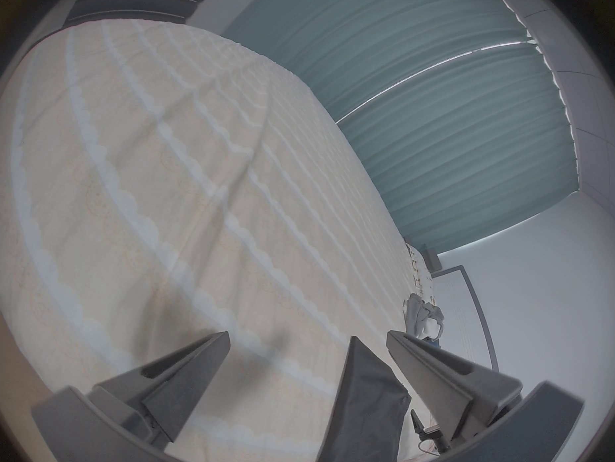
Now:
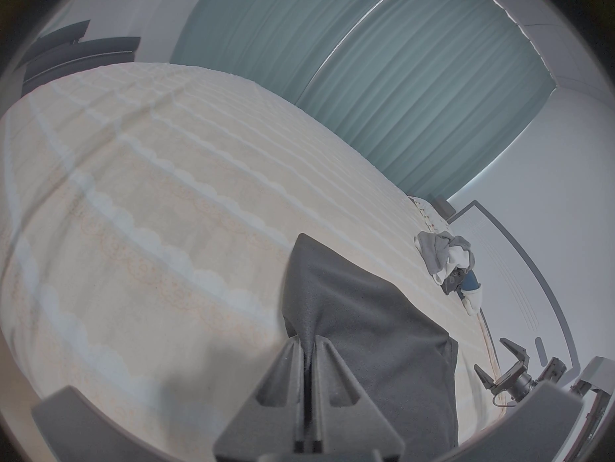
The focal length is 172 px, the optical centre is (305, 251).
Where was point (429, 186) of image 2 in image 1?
[426, 237]
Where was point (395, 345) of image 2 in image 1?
[380, 400]
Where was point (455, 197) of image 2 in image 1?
[445, 255]
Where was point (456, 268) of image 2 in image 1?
[427, 337]
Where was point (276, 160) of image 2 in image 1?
[341, 248]
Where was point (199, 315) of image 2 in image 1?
[318, 403]
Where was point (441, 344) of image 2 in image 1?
[402, 398]
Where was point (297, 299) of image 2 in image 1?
[354, 387]
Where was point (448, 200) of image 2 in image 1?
[438, 255]
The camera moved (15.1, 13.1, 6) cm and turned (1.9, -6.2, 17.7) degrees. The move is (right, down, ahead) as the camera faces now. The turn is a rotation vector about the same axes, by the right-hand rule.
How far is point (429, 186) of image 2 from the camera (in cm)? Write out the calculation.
In image 1: (426, 237)
Lens distortion: too large to triangulate
Depth ≈ 143.5 cm
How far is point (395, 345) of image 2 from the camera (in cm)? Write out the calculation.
In image 1: (380, 400)
Lens distortion: too large to triangulate
Depth ≈ 15.7 cm
